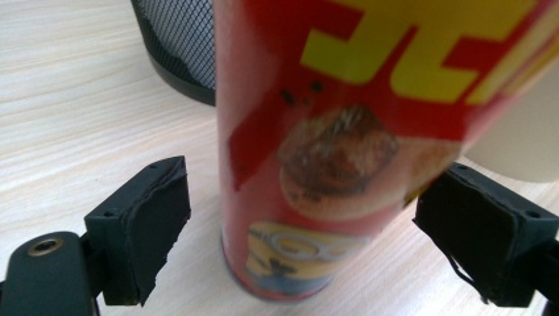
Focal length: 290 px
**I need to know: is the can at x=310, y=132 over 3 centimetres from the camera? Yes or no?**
Yes.

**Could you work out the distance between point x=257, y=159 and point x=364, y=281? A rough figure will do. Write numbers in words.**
Twelve centimetres.

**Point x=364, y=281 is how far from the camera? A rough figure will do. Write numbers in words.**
Fifteen centimetres.

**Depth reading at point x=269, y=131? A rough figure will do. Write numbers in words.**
Six centimetres.

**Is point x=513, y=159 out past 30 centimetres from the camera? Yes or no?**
No.

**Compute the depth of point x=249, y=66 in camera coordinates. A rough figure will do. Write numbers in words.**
Six centimetres.

